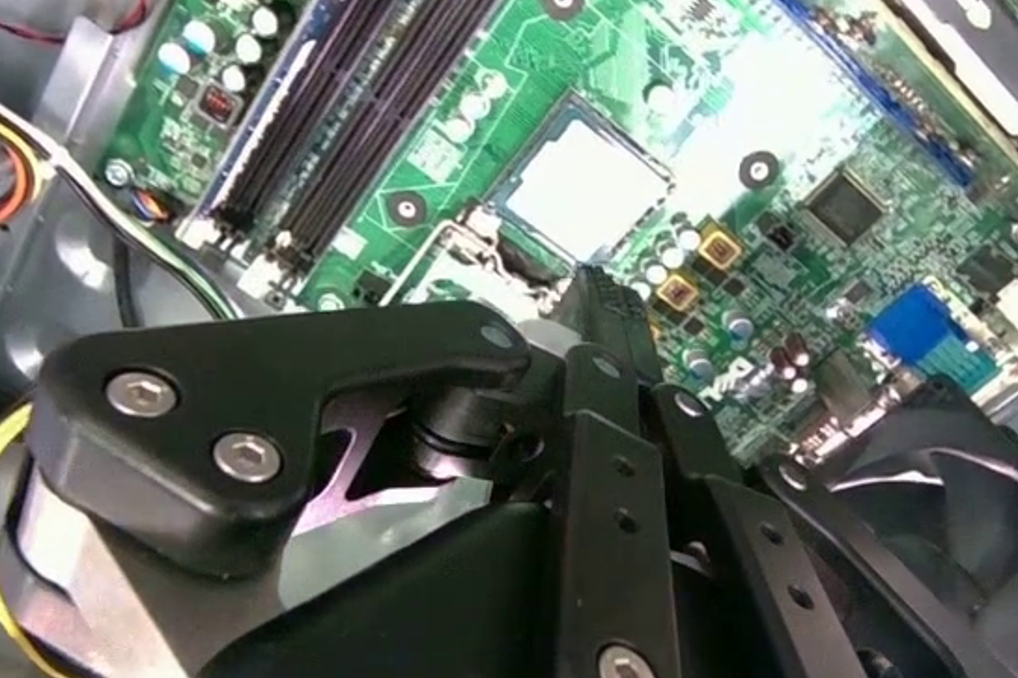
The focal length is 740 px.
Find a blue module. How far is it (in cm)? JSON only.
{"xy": [916, 329], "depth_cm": 22.8}
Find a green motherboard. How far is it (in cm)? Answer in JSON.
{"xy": [643, 116], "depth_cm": 21.1}
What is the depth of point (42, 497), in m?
0.072
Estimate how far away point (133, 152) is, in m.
0.216
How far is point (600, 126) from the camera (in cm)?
20.9
